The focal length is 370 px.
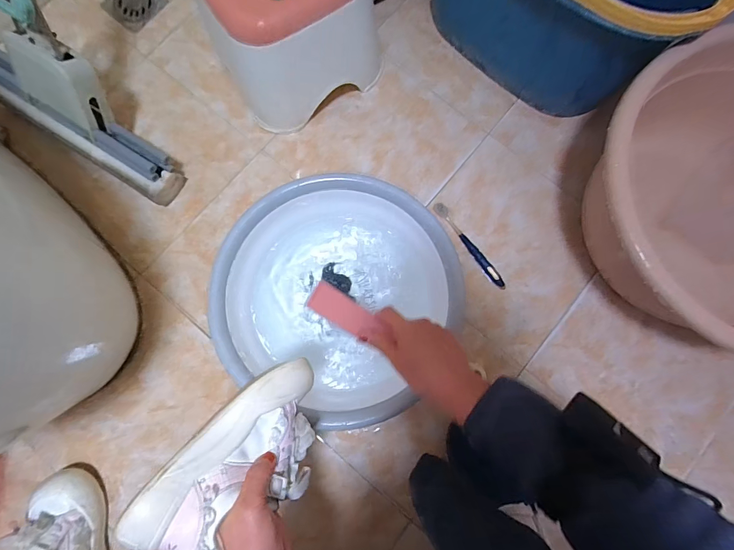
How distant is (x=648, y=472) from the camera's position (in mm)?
271

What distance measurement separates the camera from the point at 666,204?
589 millimetres

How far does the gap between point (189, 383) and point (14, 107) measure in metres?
0.572

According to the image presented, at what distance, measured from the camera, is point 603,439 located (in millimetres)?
287

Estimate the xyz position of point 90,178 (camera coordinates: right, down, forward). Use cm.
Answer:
(-49.6, -17.4, 65.9)

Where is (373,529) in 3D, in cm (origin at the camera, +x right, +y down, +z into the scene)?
(0.9, 39.1, 56.2)

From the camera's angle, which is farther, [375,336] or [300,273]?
[300,273]

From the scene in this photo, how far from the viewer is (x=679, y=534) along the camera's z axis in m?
0.259

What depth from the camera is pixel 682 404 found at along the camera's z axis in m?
0.611

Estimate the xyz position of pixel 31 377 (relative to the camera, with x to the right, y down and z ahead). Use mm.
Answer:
(-414, 127, 452)

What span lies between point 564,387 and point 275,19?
0.703 metres

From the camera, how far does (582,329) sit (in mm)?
632

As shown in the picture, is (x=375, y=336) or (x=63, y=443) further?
(x=63, y=443)

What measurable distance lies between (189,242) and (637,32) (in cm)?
70.7

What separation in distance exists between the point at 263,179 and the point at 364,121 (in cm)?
21.2

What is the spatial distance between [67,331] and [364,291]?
0.424 metres

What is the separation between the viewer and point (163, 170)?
23.70 inches

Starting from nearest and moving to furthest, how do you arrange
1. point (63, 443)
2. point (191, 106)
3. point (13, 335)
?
point (13, 335)
point (63, 443)
point (191, 106)

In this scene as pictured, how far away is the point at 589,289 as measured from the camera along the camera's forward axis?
62.0 cm

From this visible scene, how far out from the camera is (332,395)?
0.522 metres

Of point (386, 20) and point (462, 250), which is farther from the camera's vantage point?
point (386, 20)

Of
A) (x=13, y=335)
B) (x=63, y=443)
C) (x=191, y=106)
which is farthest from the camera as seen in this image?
(x=191, y=106)

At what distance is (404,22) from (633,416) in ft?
2.689
